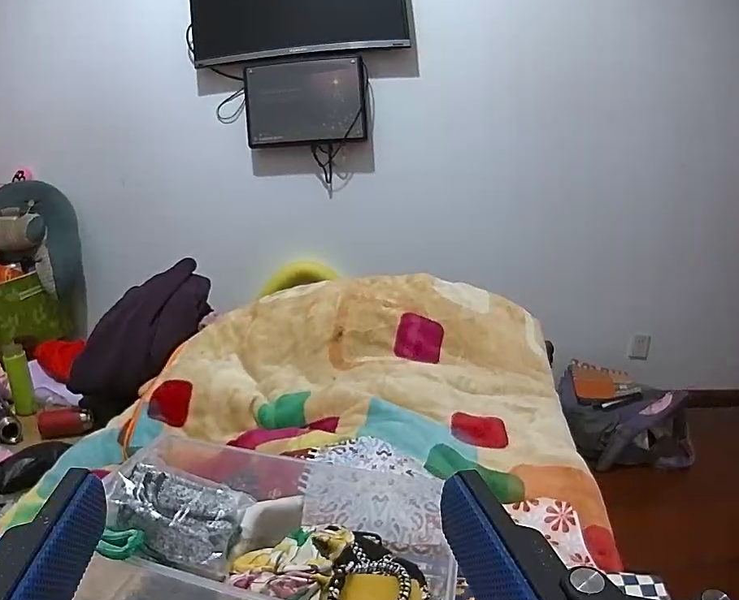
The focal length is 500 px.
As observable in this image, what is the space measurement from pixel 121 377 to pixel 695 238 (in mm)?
1928

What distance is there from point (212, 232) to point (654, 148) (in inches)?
64.44

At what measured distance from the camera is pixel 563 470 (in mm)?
579

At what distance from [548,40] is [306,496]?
1654mm

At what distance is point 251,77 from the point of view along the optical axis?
1508 millimetres

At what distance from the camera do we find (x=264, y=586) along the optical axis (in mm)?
238

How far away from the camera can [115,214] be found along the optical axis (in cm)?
173.1

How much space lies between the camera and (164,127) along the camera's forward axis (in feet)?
5.369

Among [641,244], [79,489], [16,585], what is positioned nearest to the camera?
[16,585]

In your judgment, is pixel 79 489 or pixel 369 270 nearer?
pixel 79 489

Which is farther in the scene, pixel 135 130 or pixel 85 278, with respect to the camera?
pixel 85 278

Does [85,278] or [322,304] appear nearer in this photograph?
[322,304]

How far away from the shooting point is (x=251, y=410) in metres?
0.797

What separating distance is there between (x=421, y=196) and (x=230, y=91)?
0.744 m

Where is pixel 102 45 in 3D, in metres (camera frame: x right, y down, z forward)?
(-0.955, -1.018, 1.552)

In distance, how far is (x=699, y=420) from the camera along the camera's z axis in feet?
5.481

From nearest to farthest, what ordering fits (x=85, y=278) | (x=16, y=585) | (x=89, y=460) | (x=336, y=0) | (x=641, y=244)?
1. (x=16, y=585)
2. (x=89, y=460)
3. (x=336, y=0)
4. (x=641, y=244)
5. (x=85, y=278)

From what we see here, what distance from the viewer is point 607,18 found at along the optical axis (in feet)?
4.702

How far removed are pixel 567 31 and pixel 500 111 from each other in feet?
1.355

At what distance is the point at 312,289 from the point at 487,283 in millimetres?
907

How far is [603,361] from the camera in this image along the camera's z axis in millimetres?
1767

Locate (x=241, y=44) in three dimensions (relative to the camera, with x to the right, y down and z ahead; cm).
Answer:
(-38.2, -86.2, 148.3)

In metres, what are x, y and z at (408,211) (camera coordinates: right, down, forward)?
(0.136, -0.297, 1.679)
